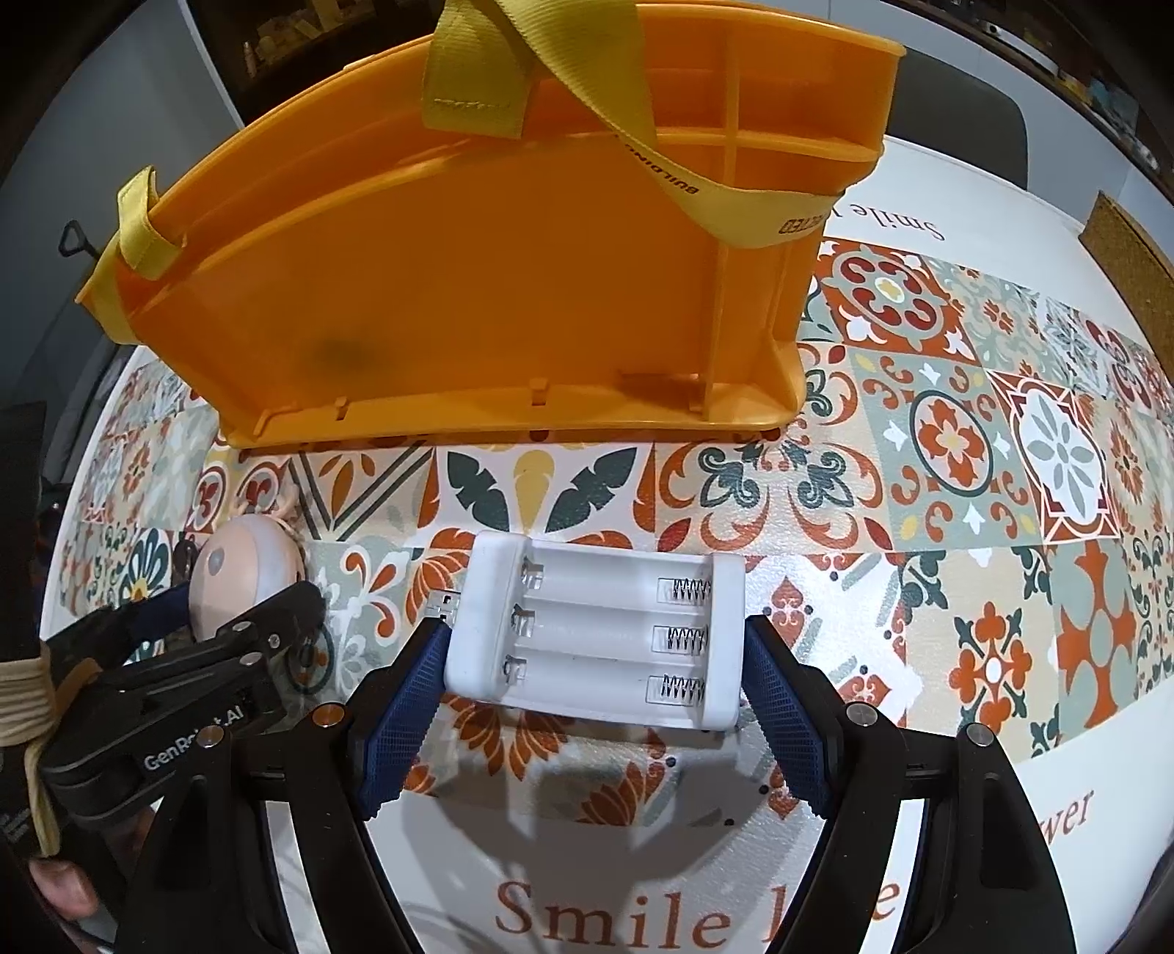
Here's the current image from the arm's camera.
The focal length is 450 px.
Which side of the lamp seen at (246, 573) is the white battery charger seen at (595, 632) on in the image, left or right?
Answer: right
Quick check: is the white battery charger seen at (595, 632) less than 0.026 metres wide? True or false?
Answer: false
